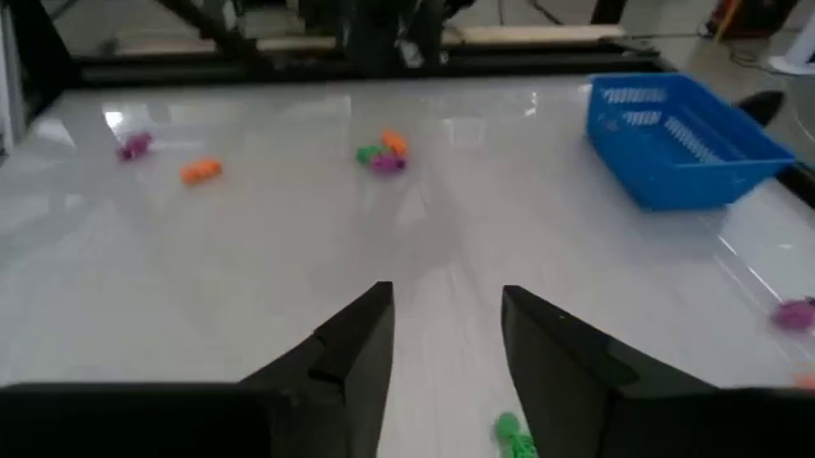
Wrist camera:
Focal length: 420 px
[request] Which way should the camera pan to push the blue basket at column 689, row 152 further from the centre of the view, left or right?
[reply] left
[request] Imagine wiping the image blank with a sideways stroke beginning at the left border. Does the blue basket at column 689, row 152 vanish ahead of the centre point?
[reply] no
